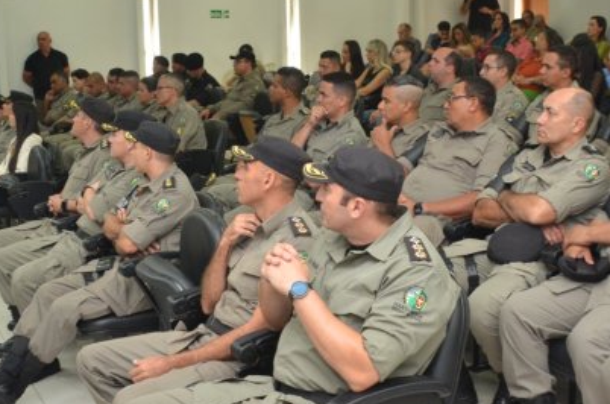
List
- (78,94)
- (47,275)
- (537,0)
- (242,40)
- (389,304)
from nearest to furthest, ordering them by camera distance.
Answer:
(389,304), (47,275), (78,94), (242,40), (537,0)

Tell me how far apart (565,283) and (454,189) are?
1.26m

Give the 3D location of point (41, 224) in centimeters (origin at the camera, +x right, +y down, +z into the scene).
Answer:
(-145, 12, 478)

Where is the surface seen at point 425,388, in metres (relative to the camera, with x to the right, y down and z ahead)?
(0.29, 0.45, 2.11)

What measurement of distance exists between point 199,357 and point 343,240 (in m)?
0.64

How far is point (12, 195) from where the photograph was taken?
18.3 ft

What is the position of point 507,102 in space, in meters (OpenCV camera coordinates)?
(1.19, -0.59, 5.15)

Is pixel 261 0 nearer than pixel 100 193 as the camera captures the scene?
No

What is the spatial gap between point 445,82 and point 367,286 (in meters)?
3.98

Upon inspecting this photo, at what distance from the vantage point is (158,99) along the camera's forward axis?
7029 millimetres

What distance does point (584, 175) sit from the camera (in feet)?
10.5

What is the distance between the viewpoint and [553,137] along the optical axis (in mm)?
3388

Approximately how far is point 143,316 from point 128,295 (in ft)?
0.35

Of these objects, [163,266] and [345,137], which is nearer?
[163,266]

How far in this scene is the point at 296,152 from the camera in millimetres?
2871

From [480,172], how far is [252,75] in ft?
20.0

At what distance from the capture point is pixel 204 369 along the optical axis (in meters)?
2.56

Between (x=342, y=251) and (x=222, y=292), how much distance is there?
72 cm

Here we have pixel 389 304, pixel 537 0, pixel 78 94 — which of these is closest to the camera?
pixel 389 304

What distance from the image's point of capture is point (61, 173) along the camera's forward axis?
6446 mm

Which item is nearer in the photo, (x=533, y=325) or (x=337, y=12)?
(x=533, y=325)

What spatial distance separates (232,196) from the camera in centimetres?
476

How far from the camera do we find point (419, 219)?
4.06 meters
